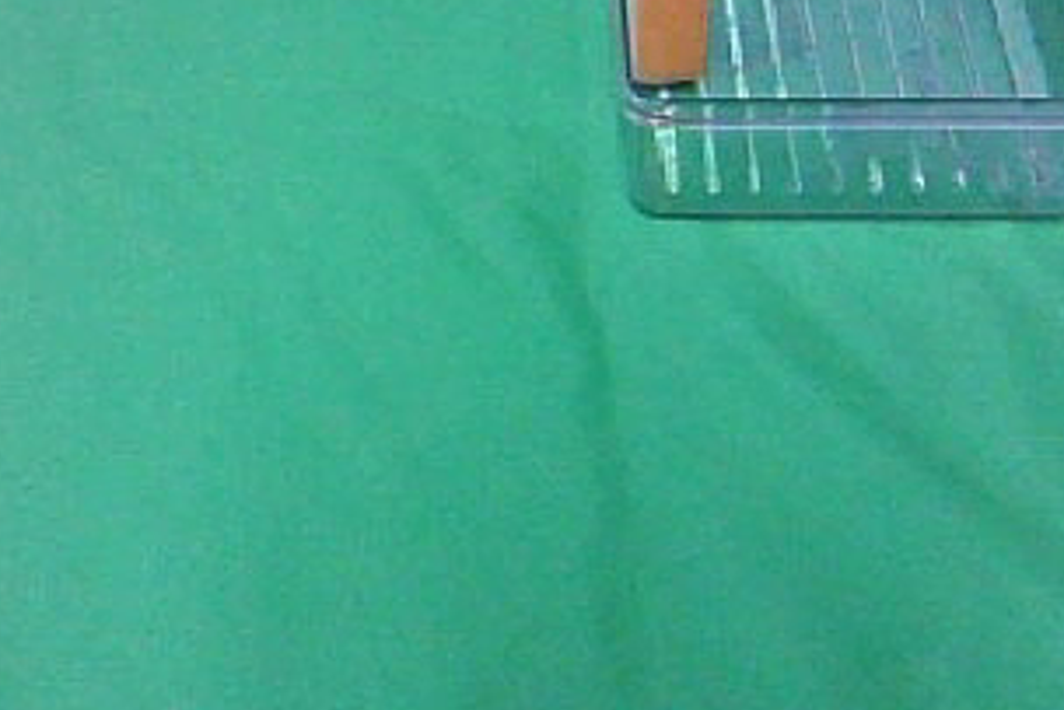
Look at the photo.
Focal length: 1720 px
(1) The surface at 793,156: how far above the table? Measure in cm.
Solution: 1.9 cm
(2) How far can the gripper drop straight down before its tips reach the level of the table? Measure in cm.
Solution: 24.5 cm
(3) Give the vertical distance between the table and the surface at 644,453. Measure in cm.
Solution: 0.0 cm
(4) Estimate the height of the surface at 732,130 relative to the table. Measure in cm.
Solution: 2.3 cm
